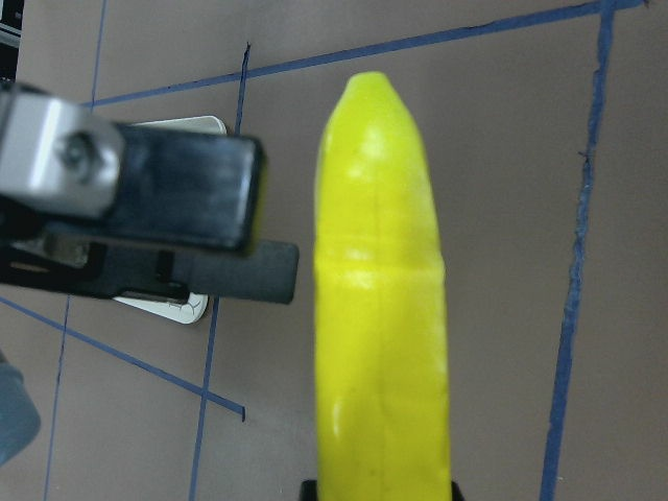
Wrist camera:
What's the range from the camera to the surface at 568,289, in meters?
0.353 m
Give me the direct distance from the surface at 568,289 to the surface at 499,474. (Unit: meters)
0.152 m
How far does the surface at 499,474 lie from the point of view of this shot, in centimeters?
37.3 cm
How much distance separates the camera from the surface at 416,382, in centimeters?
11.6 cm
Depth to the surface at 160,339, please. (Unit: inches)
26.0 in
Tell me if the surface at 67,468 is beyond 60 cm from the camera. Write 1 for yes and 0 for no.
1
